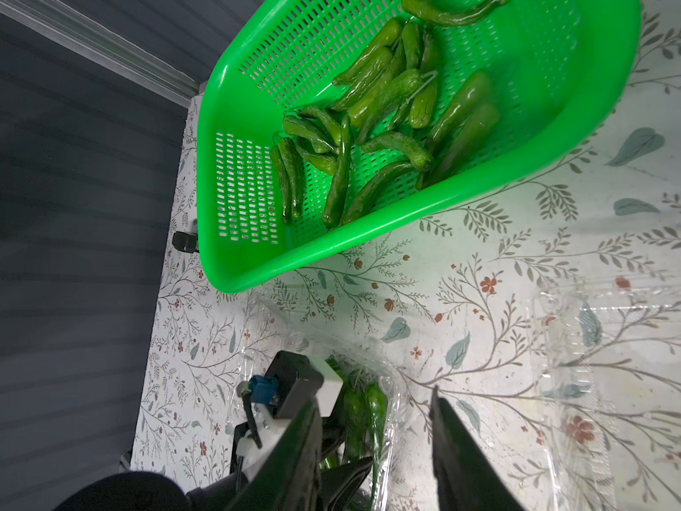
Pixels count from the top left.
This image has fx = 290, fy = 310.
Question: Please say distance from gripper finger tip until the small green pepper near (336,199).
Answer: about 9 in

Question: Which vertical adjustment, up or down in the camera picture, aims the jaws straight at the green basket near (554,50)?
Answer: up

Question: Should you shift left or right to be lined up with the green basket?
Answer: right

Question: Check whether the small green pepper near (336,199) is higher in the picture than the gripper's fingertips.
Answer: yes

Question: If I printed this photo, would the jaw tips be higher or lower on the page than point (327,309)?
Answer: lower

